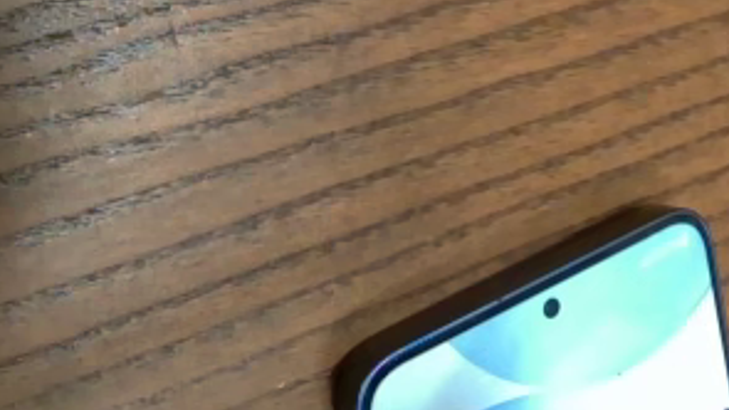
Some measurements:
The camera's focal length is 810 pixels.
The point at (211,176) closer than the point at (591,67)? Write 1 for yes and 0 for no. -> 1
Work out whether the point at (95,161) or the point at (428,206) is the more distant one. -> The point at (428,206)
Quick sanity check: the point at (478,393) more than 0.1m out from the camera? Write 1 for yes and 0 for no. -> 1
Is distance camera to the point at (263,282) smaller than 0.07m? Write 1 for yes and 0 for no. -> 0
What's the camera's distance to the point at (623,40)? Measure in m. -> ~0.146m
